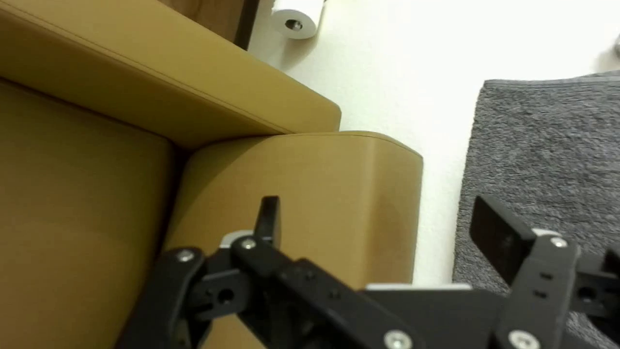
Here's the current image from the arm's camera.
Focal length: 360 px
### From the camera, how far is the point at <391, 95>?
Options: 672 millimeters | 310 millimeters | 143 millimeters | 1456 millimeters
672 millimeters

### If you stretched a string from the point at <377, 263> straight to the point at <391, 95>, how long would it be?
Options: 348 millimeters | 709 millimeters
348 millimeters

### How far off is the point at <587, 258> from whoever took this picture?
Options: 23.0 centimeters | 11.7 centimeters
11.7 centimeters

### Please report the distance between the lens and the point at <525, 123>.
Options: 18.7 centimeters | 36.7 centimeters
36.7 centimeters

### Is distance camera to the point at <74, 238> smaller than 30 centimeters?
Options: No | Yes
No

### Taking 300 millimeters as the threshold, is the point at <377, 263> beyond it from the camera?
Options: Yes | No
Yes

